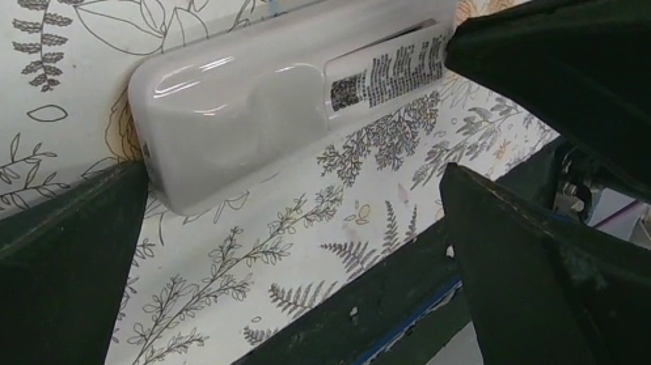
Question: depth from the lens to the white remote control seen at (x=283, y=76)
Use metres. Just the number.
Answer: 0.149

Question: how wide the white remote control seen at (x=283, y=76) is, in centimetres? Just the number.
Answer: 4.2

